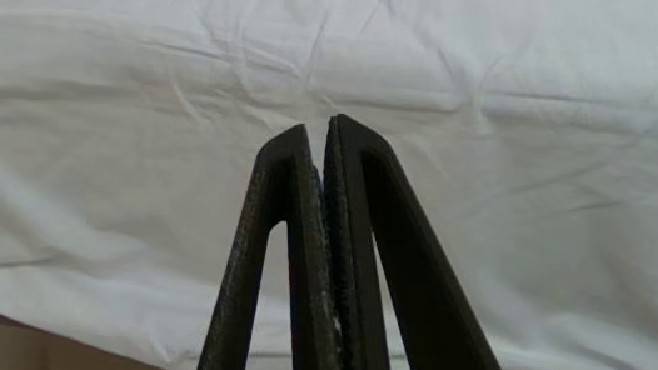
Q: How far into the scene is the point at (x=458, y=195), counting from the camera?
[a] 249 mm
[b] 1173 mm
[c] 540 mm
[d] 2549 mm
A: [c]
Q: Find the distance between the point at (x=184, y=293) and the point at (x=159, y=149).
[a] 224 mm
[b] 120 mm
[c] 65 mm
[d] 35 mm
A: [b]
Q: Could you work out the distance between the point at (x=126, y=271) and the point at (x=159, y=35)?
[a] 191 mm
[b] 114 mm
A: [a]
Q: As seen in the photo, which lies farther from the camera: the point at (x=624, y=355) or the point at (x=159, y=35)?
[a] the point at (x=159, y=35)
[b] the point at (x=624, y=355)
A: [b]
Q: How far does the point at (x=458, y=195) sit from the point at (x=511, y=9)?
[a] 173 mm
[b] 121 mm
A: [b]
